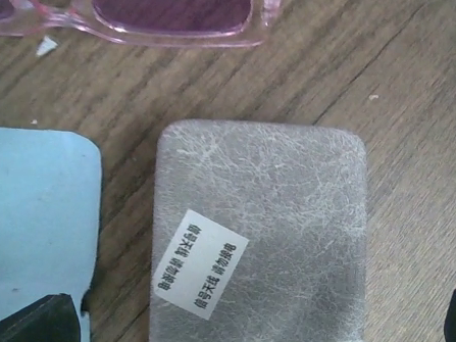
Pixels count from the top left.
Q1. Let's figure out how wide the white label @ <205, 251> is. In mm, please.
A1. approximately 20 mm

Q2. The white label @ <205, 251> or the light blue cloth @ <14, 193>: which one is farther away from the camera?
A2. the light blue cloth

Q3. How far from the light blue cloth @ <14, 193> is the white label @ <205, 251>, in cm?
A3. approximately 7.7 cm

